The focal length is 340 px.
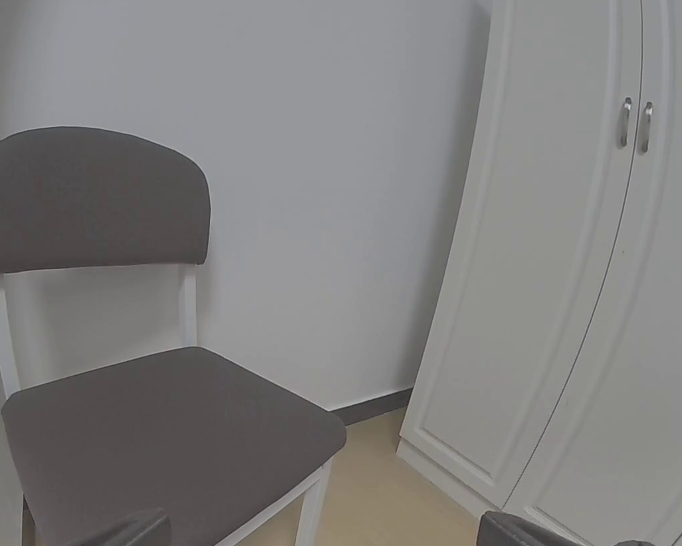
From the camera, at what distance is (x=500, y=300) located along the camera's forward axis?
0.816 metres

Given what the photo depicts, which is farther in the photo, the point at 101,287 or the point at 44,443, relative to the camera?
the point at 101,287

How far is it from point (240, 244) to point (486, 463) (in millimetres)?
840

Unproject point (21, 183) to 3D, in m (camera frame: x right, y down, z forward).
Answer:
(-0.409, -0.141, 0.348)

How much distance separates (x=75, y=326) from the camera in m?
0.564

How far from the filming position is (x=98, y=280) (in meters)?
0.584

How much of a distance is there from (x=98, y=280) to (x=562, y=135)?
1030 millimetres

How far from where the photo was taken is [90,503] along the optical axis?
0.726 feet

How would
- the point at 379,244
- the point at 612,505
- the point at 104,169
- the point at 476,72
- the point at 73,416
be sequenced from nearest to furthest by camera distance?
the point at 73,416
the point at 104,169
the point at 612,505
the point at 379,244
the point at 476,72

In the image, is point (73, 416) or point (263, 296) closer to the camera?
point (73, 416)

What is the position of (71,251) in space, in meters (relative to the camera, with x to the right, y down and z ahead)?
(-0.380, -0.048, 0.415)

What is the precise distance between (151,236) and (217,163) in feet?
0.822

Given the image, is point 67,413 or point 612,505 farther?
point 612,505

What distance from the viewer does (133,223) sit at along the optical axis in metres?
0.493

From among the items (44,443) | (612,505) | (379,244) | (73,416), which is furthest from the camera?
(379,244)

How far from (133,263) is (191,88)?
0.375 metres

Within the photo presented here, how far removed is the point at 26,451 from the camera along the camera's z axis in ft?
0.837

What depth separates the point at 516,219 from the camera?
79.9 centimetres

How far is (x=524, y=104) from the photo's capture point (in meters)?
0.781

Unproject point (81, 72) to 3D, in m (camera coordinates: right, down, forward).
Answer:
(-0.447, -0.383, 0.494)

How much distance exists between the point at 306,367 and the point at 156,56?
0.853 m

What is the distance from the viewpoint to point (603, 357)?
0.615 metres

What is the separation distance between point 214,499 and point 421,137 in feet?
3.544
